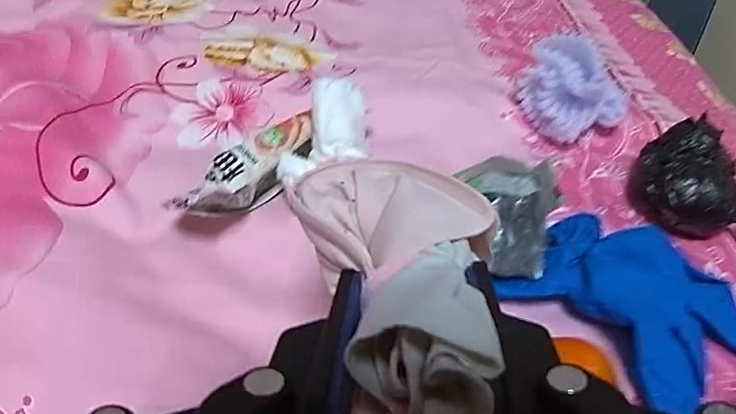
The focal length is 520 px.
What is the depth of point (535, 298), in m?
0.223
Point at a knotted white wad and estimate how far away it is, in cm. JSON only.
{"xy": [340, 115], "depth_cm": 26.3}
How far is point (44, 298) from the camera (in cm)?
17.7
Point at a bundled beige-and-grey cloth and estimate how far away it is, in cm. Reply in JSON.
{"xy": [403, 249], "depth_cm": 12.0}
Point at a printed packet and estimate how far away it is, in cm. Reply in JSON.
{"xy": [243, 170], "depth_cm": 24.0}
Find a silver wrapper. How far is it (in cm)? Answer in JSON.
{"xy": [516, 212], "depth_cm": 22.8}
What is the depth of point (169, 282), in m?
0.208
